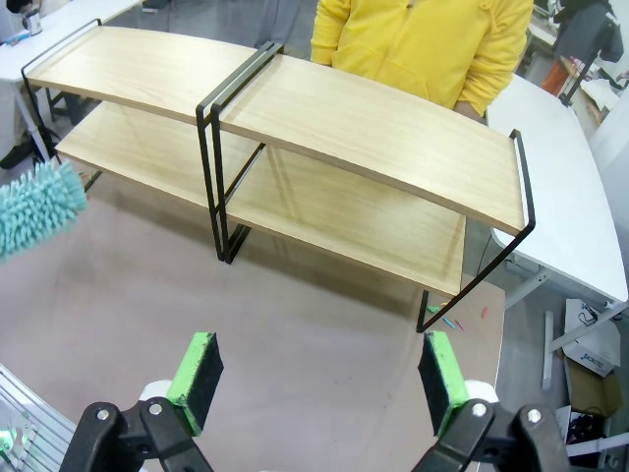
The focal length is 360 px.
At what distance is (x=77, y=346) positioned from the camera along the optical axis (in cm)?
53.1

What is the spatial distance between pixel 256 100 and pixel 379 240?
28.4 centimetres

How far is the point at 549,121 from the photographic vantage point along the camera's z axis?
1208 mm

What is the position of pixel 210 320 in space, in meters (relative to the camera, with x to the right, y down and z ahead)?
(-0.186, 0.137, 0.606)

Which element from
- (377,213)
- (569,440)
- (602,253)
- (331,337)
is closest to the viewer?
(377,213)

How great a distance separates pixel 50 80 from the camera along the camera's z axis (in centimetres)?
41.5

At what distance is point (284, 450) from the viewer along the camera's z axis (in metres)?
0.50

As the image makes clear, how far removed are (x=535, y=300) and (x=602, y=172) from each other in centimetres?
78.6

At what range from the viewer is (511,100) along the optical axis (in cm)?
122.5

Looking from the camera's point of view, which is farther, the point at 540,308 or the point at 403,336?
the point at 540,308

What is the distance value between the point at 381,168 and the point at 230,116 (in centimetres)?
18.8

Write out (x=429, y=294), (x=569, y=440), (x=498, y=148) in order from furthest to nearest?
(x=569, y=440) → (x=429, y=294) → (x=498, y=148)

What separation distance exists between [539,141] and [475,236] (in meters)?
0.68

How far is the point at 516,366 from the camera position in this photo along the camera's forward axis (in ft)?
4.73

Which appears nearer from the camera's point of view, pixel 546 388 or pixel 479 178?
pixel 479 178

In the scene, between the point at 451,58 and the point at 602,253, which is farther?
the point at 602,253

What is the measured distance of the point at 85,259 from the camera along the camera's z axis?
624 mm

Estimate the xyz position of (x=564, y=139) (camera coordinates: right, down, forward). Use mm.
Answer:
(1030, -430, 1159)

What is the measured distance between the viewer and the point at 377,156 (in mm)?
394

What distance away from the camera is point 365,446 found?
0.52 meters

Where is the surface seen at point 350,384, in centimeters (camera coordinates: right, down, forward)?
(6.2, 24.5, 58.0)

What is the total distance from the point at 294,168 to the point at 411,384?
1.450 ft

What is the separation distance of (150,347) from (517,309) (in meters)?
1.71
